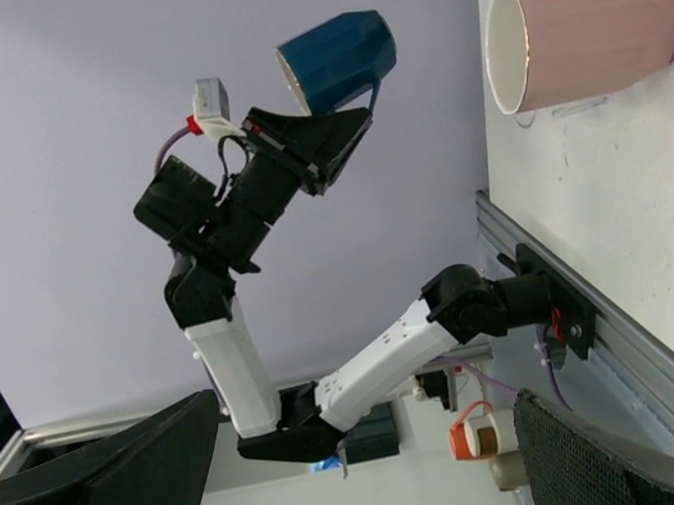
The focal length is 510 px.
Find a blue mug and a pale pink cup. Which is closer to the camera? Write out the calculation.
Blue mug: at (341, 60), depth ≈ 48.3 cm
Pale pink cup: at (555, 49), depth ≈ 30.8 cm
Depths: 30.8 < 48.3
Closer to the camera: pale pink cup
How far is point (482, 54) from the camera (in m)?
0.74
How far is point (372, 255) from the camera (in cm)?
88.9
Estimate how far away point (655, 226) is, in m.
0.40
